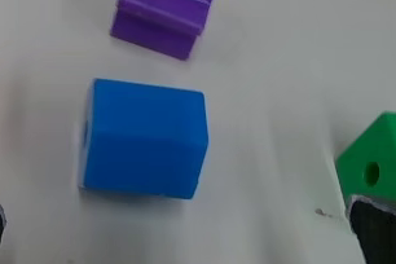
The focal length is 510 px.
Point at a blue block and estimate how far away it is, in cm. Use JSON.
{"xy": [145, 137], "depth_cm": 12.8}
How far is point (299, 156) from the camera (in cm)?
17.7
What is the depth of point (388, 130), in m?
0.151
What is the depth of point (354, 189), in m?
0.166
